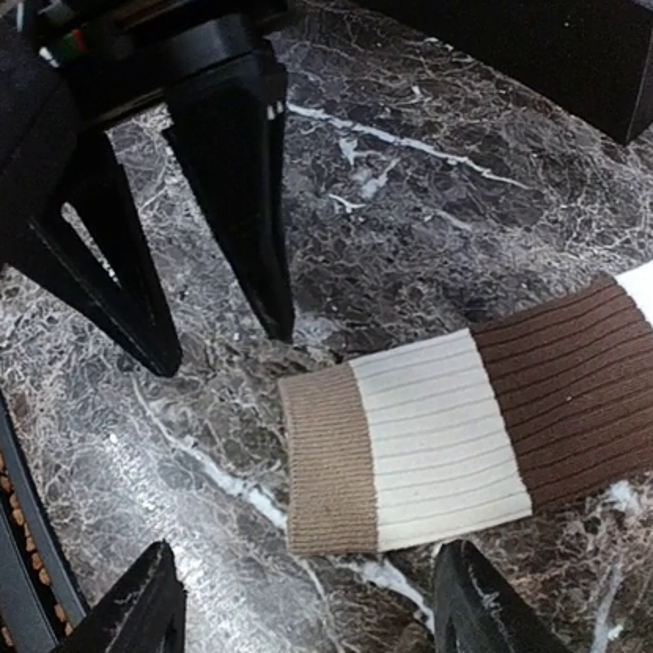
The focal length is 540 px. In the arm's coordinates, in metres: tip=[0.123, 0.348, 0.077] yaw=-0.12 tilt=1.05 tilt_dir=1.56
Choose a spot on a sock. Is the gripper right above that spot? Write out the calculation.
Sock: pixel (477, 428)
Going straight down, the gripper lands at: (353, 589)
Offset right in the picture ≈ 0.043 m
Offset up in the picture ≈ 0.051 m
Picture right, in the arm's axes = (cos(yaw), sin(yaw)) = (cos(-0.12), sin(-0.12)) = (0.993, -0.120)
Picture up, in the arm's axes = (-sin(yaw), cos(yaw)) = (0.120, 0.993)
Move = offset right × picture right + offset up × picture up = 0.043 × (0.993, -0.120) + 0.051 × (0.120, 0.993) = (0.049, 0.045) m
New position = tip + move = (0.123, 0.348) + (0.049, 0.045) = (0.172, 0.393) m
Length of the move = √(0.049² + 0.045²) = 0.067 m
Lined up (within 0.02 m)? 0.067 ≥ 0.02, so no
